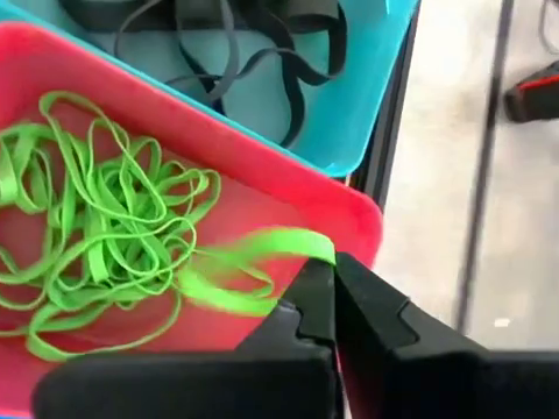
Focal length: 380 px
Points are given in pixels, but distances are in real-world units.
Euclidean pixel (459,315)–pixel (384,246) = 50 centimeters
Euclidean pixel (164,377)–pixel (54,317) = 18 centimeters
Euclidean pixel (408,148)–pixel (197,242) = 125 centimeters
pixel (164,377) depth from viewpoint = 4 centimeters
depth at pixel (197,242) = 22 centimeters
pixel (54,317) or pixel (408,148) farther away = Pixel (408,148)
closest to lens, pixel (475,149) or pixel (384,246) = Pixel (384,246)
